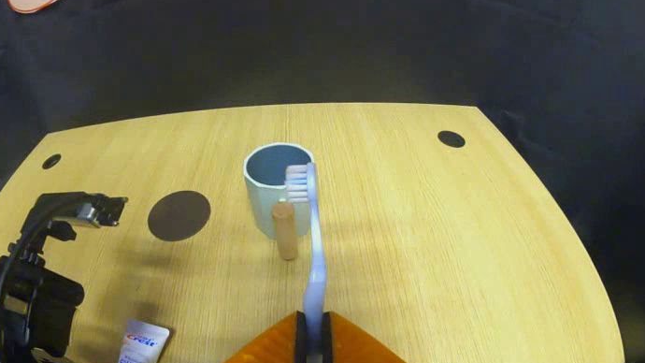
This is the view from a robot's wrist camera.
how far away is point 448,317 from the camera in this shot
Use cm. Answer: approx. 28.4 cm
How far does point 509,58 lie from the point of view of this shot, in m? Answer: approx. 0.485 m
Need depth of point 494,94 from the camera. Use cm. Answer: approx. 57.2 cm
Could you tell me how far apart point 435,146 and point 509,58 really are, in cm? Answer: approx. 28.5 cm
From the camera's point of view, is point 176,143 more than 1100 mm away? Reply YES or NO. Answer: NO
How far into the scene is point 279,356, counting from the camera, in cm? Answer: approx. 9.6 cm
